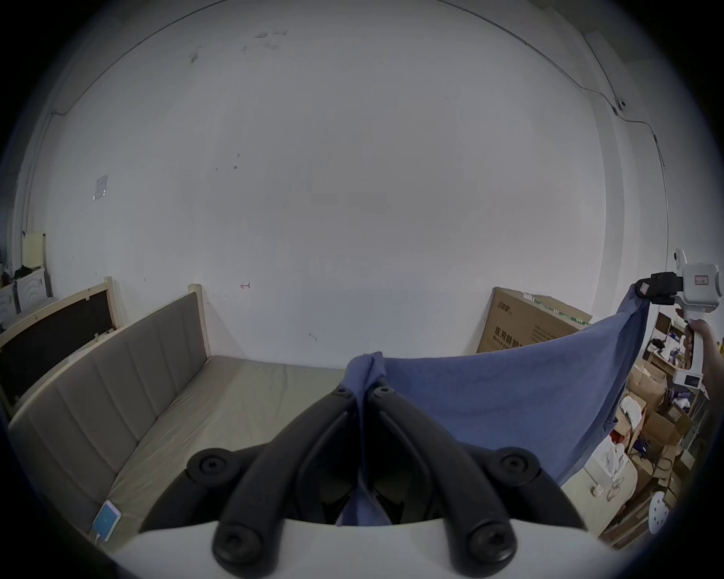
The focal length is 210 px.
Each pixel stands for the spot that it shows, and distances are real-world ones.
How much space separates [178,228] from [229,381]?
0.787m

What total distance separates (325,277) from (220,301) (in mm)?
552

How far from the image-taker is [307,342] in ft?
3.298

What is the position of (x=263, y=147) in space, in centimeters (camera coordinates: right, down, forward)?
(-43.6, -63.0, 74.8)

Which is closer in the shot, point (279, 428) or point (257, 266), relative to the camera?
point (279, 428)

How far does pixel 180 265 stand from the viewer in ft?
2.735

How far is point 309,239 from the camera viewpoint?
2.899 feet

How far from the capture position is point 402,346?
106.0cm

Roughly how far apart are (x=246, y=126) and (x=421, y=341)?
4.495ft

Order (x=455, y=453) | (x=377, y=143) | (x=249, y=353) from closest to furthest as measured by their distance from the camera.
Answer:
(x=455, y=453), (x=377, y=143), (x=249, y=353)

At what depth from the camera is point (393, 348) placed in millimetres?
1058

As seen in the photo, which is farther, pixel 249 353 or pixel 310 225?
pixel 249 353

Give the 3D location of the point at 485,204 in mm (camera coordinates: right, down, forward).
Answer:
(619, -431, 906)

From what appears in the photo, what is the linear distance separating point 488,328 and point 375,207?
34.60 inches

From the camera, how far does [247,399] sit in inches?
28.42

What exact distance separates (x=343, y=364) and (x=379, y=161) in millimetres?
982

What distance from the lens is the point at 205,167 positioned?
28.71 inches

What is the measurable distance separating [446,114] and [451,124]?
0.066 metres

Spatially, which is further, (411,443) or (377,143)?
(377,143)

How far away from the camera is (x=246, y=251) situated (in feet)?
2.839

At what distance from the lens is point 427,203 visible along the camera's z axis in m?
0.887

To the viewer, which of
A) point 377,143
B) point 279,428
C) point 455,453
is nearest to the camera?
point 455,453

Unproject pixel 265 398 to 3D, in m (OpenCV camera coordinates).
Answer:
(-0.396, 0.443, 0.748)
